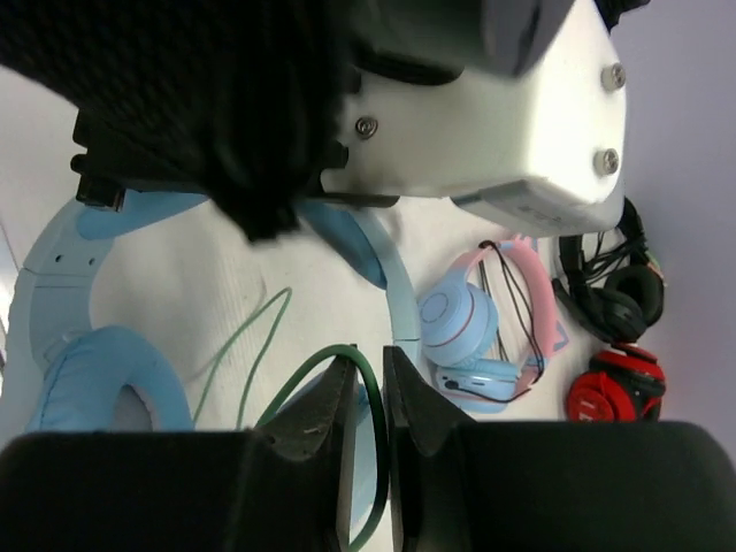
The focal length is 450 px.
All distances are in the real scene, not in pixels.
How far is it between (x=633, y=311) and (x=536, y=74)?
1.834 feet

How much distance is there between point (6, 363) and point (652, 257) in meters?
0.691

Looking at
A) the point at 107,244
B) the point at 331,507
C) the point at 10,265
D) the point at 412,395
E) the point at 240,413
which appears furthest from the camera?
the point at 240,413

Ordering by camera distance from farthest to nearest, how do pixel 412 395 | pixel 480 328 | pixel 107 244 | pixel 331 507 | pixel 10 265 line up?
1. pixel 480 328
2. pixel 10 265
3. pixel 107 244
4. pixel 412 395
5. pixel 331 507

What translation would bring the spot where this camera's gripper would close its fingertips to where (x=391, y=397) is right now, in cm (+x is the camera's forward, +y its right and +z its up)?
(-4.7, 0.6, -0.3)

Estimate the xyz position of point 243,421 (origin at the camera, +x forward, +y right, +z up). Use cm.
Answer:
(38.3, -11.1, -12.1)

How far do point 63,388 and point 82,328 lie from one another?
4.1 centimetres

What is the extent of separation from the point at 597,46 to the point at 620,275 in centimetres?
59.8

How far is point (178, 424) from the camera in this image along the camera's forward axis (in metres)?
0.234

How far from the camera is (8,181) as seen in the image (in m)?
0.298

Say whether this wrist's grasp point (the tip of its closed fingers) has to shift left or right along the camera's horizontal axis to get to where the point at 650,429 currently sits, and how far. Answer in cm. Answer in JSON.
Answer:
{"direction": "right", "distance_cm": 2.3}

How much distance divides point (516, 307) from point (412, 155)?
47.3 centimetres

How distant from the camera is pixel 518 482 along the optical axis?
0.032 m

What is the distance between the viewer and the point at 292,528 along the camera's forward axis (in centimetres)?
5.5

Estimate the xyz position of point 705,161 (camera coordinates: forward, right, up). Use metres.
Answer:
(0.543, 0.403, 0.143)

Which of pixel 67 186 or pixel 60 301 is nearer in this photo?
pixel 60 301

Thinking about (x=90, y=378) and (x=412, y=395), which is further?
(x=90, y=378)

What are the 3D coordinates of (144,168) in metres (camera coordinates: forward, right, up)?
(0.123, -0.063, 0.030)

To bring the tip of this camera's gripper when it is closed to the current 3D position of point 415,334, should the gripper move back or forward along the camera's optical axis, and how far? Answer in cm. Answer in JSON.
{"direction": "forward", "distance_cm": 3.8}

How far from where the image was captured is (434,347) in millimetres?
423

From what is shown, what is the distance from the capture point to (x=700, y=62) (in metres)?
0.521

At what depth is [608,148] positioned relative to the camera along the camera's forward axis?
94 mm

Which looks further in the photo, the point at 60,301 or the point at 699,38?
the point at 699,38

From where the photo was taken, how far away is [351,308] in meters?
0.432

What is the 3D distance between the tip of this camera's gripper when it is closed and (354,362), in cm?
1.8

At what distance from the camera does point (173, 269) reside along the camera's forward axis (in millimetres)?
352

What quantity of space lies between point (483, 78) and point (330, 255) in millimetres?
339
